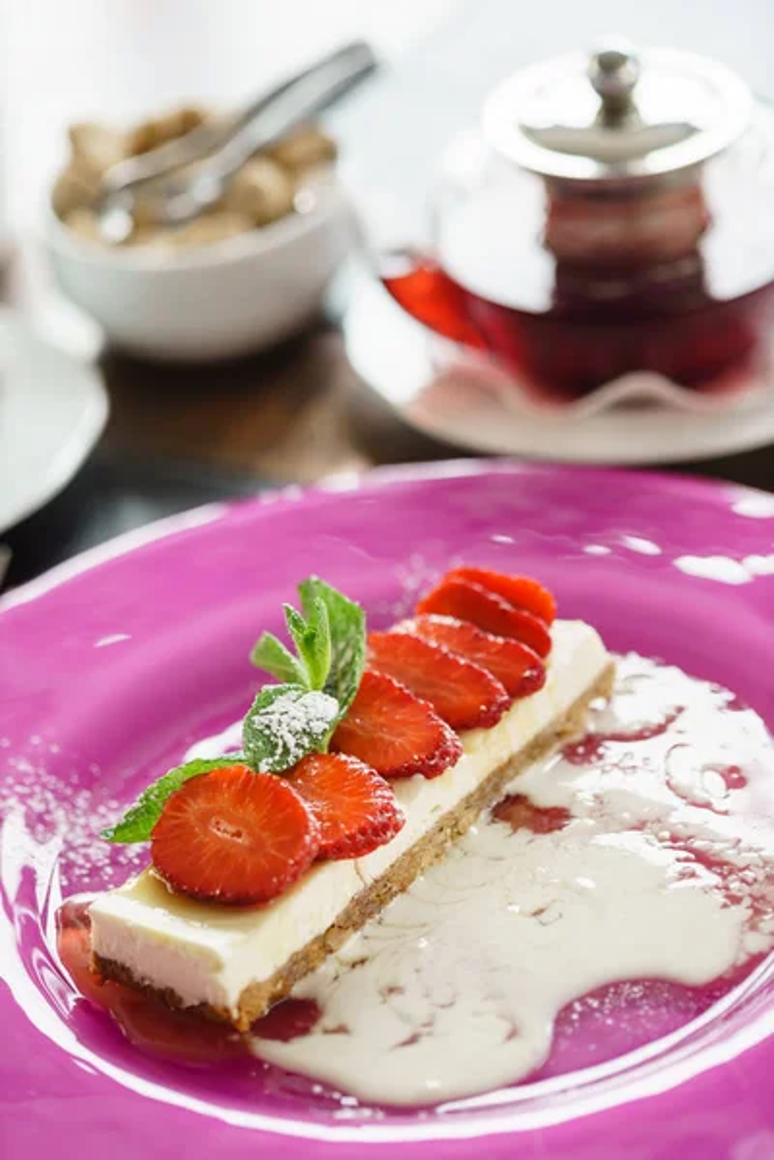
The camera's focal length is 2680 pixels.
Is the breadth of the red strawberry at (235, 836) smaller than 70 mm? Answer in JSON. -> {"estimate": true}
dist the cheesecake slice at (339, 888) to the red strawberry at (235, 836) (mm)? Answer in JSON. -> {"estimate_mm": 26}
